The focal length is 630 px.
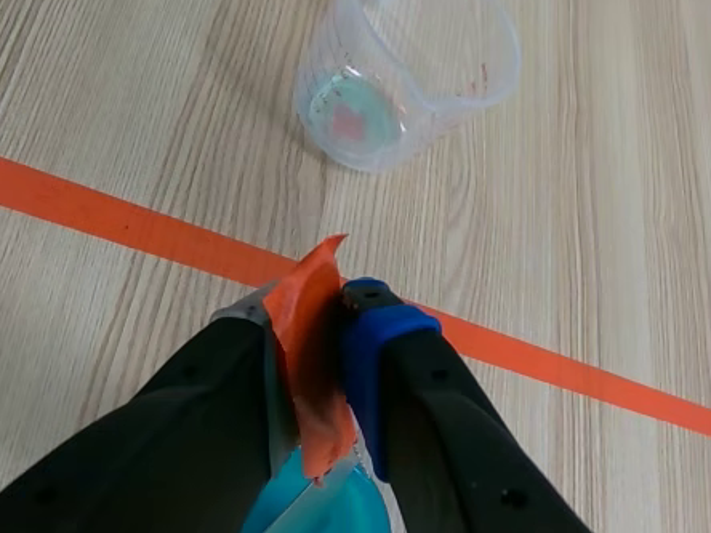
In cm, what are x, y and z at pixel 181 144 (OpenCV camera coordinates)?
(-8.0, -5.6, 29.7)

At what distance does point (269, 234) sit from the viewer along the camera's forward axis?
302 mm

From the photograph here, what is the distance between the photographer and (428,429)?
0.078 m

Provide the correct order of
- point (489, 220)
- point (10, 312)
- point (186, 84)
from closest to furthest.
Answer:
point (10, 312)
point (186, 84)
point (489, 220)

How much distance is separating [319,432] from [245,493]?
0.030 m

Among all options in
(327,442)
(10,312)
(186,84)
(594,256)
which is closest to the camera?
(327,442)

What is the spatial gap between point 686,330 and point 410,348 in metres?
0.406

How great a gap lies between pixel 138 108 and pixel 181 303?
0.309 feet

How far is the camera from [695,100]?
55.0 cm

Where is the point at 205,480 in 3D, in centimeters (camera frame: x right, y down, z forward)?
(-2.0, 2.8, 8.3)

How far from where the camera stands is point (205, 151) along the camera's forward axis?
30.2 centimetres

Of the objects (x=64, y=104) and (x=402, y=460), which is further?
(x=64, y=104)

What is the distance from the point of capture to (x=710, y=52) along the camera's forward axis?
59.6 centimetres

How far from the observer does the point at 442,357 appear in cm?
9.5

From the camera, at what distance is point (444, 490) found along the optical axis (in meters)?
0.071

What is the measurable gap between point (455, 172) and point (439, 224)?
4.0cm

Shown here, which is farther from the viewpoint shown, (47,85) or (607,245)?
(607,245)

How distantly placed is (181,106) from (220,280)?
88 millimetres

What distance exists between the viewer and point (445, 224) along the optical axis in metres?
0.358

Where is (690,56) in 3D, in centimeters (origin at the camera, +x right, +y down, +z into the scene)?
(31.6, -19.8, 57.5)

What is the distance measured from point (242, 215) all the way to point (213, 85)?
0.228ft

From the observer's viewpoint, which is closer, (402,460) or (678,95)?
(402,460)

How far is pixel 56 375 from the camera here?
24.0cm
